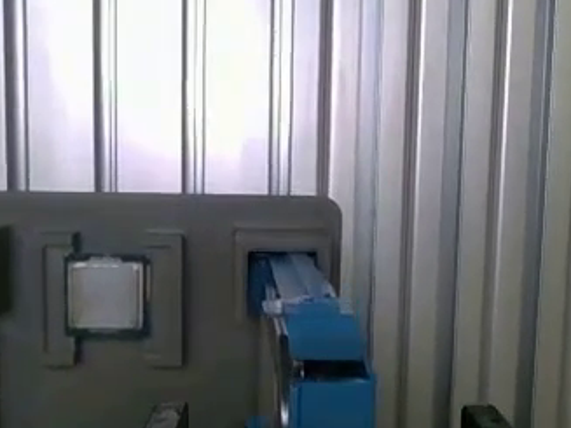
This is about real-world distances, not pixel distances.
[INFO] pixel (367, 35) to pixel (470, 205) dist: 90 mm
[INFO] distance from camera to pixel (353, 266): 317 mm
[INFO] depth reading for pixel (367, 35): 310 mm
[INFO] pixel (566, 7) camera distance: 313 mm
